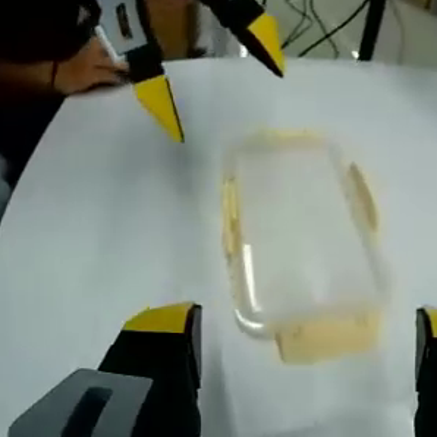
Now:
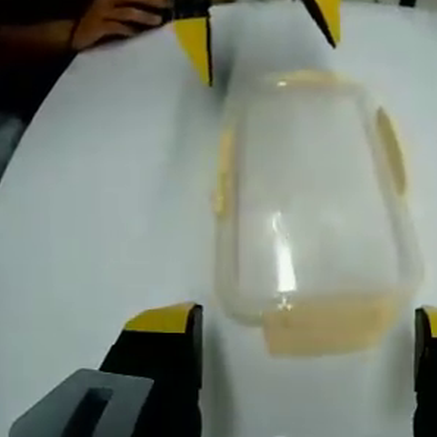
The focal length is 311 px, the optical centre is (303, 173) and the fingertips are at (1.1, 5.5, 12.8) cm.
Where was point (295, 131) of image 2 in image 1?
[276, 182]
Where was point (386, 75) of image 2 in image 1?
[352, 126]
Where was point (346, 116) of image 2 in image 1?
[320, 167]
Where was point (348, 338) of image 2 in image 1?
[343, 345]
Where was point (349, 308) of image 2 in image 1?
[338, 319]
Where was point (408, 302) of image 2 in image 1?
[386, 312]
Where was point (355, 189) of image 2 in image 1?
[333, 227]
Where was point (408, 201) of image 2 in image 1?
[380, 237]
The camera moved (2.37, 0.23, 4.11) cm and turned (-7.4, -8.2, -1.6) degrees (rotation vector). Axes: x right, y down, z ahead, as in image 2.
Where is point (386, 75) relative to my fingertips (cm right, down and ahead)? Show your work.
Match in image 1: (352, 126)
Lens distortion: too large to triangulate
Depth ≈ 26.7 cm
Right of the camera ≈ 7.6 cm
Down from the camera ≈ -8.9 cm
From the fingertips = (right, down, depth) - fingertips = (7.6, -8.9, 26.7) - (1.1, 5.5, 12.8) = (6.5, -14.4, 13.9) cm
Between the fingers? no
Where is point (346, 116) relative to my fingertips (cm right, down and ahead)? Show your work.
Match in image 1: (320, 167)
Lens distortion: small
With the camera's turn undone = (320, 167) rotated by (7.4, 8.2, 1.6) degrees = (367, 127)
Shift in x = 367 - 346 = 21 px
Pixels from centre = 367 - 303 = 64 px
Depth = (focal length · move right - pixels from centre · move ahead) / shift = (311 · 2.37 - 64 · 4.11) / 21 = (737.07 - 263.04) / 21 = 474.03 / 21 = 22.6 cm
Right of the camera = (x - centre x) · depth / focal length = (346 - 303) · 22.6 / 311 = 3.1 cm
Down from the camera = (y - centre y) · depth / focal length = (116 - 173) · 22.6 / 311 = -4.1 cm
From the fingertips = (right, down, depth) - fingertips = (3.1, -4.1, 22.6) - (1.1, 5.5, 12.8) = (2.0, -9.6, 9.8) cm
Between the fingers? no
